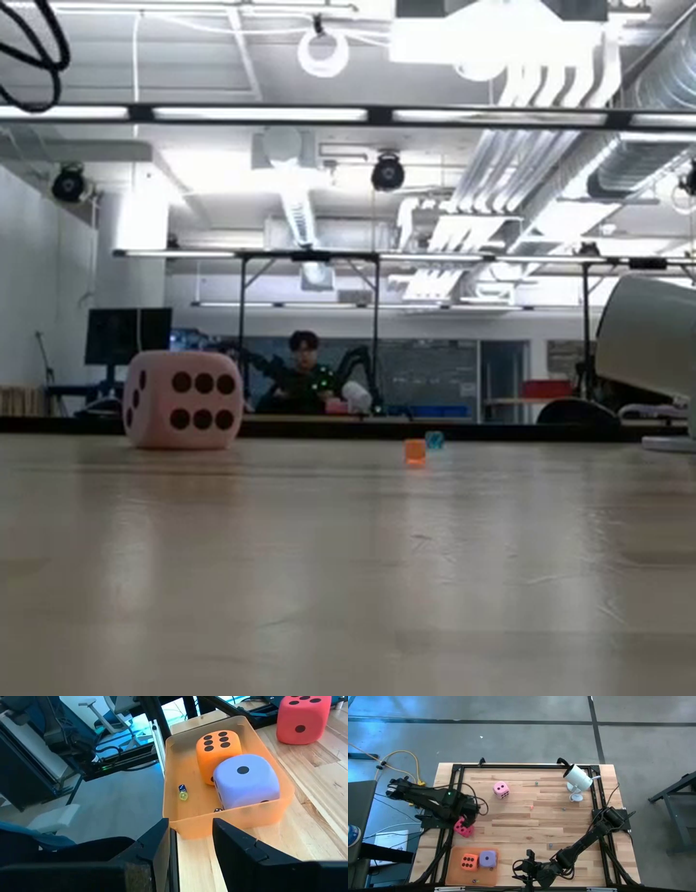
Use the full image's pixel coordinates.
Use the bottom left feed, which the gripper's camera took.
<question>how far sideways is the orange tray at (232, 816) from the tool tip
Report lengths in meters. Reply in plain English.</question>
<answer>Compared with the fingertips, the orange tray at (232, 816) sits off to the side by 0.069 m to the right.</answer>
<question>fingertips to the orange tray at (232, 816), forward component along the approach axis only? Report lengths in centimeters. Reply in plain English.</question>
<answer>The forward offset of the orange tray at (232, 816) from the gripper's fingertips along the tool axis is 12.8 cm.</answer>
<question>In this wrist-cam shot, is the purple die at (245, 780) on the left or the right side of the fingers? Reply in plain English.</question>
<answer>With the gripper as reference, the purple die at (245, 780) sits to the right.</answer>
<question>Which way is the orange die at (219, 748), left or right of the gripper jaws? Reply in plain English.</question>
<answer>Aligning the TCP with the orange die at (219, 748) requires a shift to the right.</answer>
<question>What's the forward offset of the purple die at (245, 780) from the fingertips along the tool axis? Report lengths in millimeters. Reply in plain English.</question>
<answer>Ignoring sideways offset, the purple die at (245, 780) is ahead of the fingertips along the approach axis by 139 mm.</answer>
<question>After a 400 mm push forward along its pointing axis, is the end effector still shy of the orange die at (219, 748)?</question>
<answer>no</answer>
